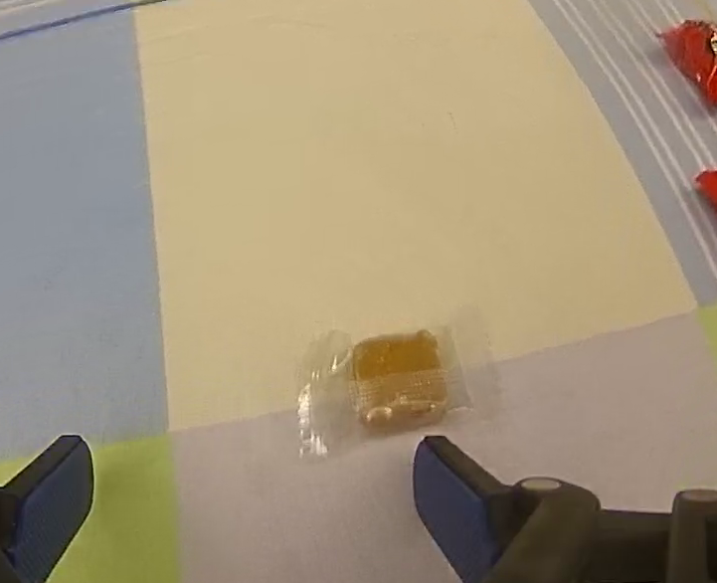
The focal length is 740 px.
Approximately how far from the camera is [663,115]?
0.23 metres

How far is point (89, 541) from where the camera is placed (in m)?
0.16

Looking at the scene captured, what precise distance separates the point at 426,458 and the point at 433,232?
87 millimetres

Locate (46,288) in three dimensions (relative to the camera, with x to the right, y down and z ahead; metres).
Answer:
(-0.089, -0.001, 0.200)

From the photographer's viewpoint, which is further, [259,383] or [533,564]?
[259,383]

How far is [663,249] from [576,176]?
0.04 meters

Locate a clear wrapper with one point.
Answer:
[389, 382]

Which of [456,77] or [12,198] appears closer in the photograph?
[12,198]

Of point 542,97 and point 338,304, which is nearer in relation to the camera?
point 338,304

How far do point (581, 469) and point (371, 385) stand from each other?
0.184 feet

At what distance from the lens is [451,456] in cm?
13.2

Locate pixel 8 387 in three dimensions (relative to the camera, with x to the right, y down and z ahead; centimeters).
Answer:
(-9.3, 2.7, 18.3)

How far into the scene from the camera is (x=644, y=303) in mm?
197

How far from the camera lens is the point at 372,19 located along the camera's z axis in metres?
0.26

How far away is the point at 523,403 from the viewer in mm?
182

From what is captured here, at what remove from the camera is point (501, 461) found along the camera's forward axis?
0.574ft

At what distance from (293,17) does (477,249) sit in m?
0.12

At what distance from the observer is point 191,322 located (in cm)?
19.4
